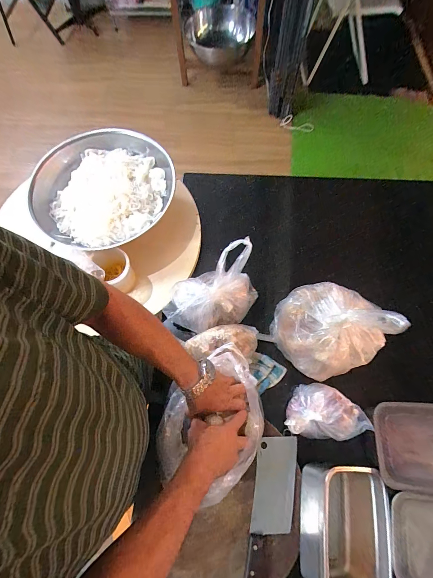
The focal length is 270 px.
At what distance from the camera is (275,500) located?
53.9cm

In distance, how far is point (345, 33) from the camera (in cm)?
155.5

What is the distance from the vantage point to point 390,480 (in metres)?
0.504

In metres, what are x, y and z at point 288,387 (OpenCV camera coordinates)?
(0.217, 0.295, 0.813)

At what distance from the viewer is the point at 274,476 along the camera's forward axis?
553mm

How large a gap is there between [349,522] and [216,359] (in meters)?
0.420

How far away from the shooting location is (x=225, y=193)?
86.6cm

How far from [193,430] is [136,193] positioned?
0.571m

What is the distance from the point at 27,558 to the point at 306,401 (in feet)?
1.625

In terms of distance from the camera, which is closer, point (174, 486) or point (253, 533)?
point (174, 486)

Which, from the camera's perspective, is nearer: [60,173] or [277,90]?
[60,173]

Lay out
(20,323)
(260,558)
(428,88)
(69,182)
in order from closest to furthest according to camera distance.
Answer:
(20,323) < (260,558) < (69,182) < (428,88)

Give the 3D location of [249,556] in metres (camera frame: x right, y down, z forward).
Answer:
(0.061, 0.499, 0.507)

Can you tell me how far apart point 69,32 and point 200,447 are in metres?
2.198

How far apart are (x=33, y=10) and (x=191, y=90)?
985 millimetres

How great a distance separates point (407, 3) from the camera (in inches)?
62.68

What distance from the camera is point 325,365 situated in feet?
1.884

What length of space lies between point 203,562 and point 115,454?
0.389 m

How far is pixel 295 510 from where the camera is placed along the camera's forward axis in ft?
1.733

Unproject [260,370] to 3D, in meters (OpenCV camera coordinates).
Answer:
(0.104, 0.195, 0.645)

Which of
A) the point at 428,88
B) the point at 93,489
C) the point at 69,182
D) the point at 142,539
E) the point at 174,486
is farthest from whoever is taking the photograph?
the point at 428,88

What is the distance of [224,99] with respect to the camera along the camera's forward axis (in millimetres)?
1660

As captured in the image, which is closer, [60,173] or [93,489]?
[93,489]
